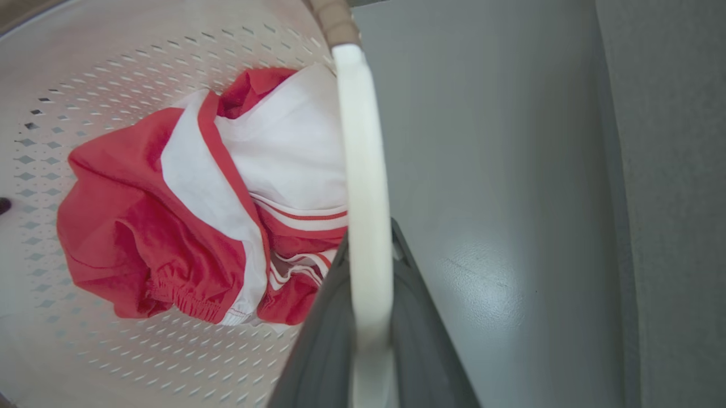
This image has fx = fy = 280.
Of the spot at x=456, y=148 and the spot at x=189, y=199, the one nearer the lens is the spot at x=189, y=199.
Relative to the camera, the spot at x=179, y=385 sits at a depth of 20.3cm.
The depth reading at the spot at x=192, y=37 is 18.0cm.
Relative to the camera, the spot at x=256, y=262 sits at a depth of 19.1cm.
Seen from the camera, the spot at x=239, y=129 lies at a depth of 18.1cm.
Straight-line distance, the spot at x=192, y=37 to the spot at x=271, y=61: 5.3cm.
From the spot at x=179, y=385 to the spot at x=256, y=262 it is 11.8cm.
